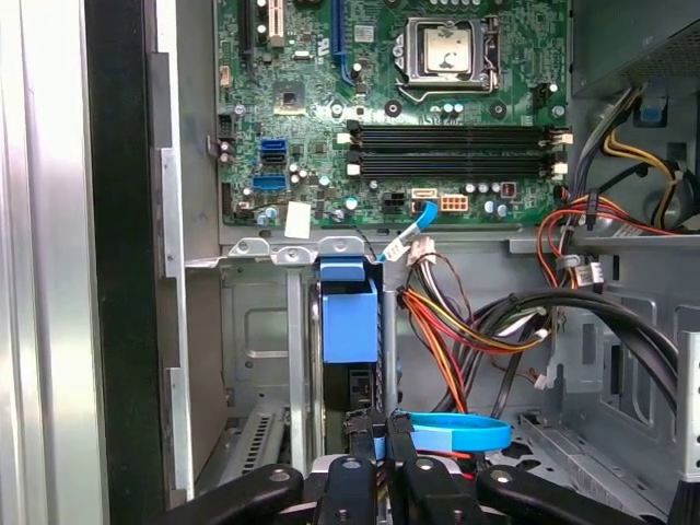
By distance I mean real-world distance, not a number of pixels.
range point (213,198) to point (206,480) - 17.3 centimetres
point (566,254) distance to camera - 29.8 centimetres
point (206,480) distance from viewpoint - 22.5 centimetres
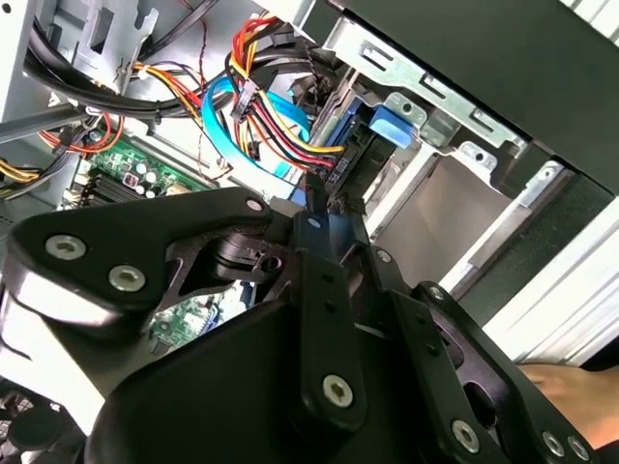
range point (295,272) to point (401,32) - 8.7 centimetres
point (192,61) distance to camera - 28.4 centimetres
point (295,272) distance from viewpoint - 9.5 centimetres
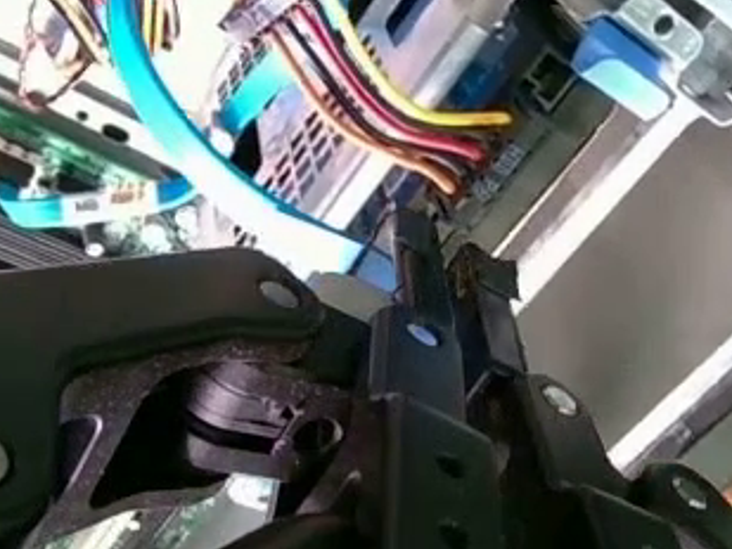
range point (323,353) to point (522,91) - 7.1 centimetres
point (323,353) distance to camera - 11.5 centimetres
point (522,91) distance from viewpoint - 16.3 centimetres
